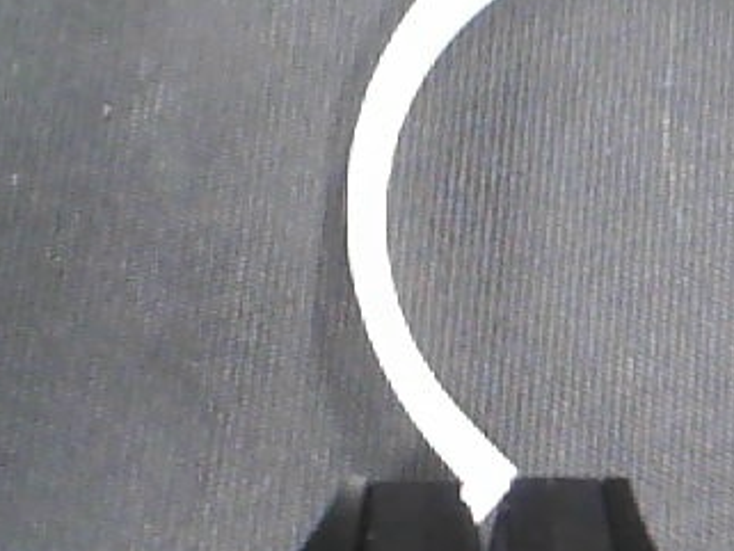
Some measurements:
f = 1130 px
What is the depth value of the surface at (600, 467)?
10.4 in

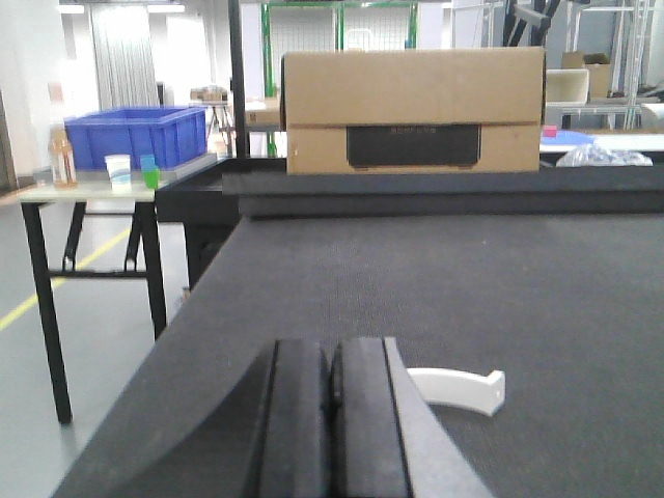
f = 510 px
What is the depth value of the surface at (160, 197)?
51.7 in

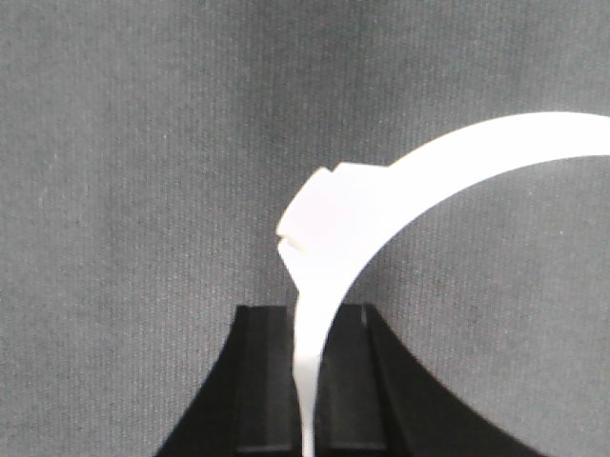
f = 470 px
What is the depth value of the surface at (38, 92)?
8.3 in

